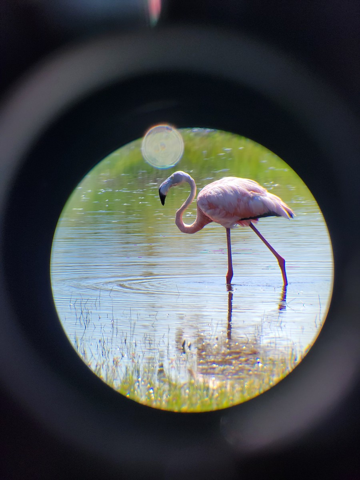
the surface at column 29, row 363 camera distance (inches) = 81
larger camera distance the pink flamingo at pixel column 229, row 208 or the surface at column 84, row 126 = pink flamingo at pixel column 229, row 208
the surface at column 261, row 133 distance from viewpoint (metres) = 2.17
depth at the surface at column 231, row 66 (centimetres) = 201
